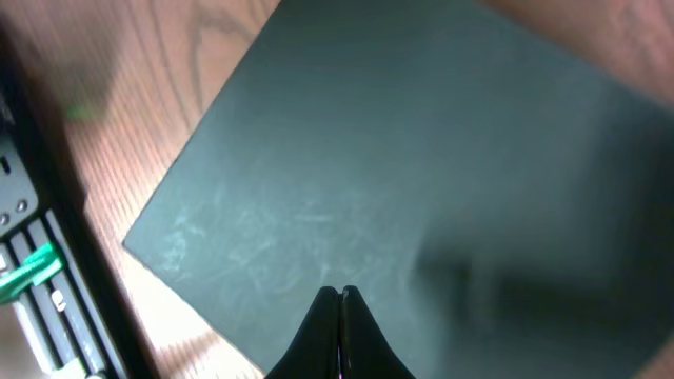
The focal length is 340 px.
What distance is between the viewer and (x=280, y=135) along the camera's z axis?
0.481ft

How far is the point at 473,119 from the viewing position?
0.433 feet

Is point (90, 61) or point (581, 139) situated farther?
point (90, 61)

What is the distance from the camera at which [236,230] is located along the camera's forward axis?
14.9 cm

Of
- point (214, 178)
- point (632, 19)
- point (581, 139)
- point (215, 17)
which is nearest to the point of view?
point (581, 139)

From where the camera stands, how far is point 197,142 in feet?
0.505

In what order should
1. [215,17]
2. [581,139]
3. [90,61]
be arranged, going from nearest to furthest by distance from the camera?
[581,139], [215,17], [90,61]

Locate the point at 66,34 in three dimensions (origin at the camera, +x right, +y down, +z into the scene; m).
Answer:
(-0.222, -0.128, 0.281)

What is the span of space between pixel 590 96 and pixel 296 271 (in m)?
0.131

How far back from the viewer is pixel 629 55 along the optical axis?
0.643ft

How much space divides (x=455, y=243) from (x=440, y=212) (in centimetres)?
1.3

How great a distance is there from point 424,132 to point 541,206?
5.1 centimetres

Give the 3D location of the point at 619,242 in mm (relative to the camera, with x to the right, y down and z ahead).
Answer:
(103, 20, 121)

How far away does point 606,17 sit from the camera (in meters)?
0.199

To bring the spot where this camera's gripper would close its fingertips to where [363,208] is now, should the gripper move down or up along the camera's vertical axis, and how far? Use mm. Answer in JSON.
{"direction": "up", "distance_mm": 26}

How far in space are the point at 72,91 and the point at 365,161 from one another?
27.7 centimetres

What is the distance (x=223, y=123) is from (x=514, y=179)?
0.400 feet

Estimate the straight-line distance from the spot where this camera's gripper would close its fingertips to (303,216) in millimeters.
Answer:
55

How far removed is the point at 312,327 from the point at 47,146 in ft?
1.056

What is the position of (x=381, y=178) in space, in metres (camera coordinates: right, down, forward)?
(0.019, -0.004, 0.138)

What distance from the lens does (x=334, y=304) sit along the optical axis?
0.081 metres

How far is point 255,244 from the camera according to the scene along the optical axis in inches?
5.80

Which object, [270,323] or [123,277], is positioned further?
[123,277]

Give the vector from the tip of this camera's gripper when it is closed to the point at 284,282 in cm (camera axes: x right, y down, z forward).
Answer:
(-2.0, 0.5, 4.9)

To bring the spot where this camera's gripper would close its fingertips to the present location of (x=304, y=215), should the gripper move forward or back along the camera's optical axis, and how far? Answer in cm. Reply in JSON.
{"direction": "forward", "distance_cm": 4.8}

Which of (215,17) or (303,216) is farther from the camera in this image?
(215,17)

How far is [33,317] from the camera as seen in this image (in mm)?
258
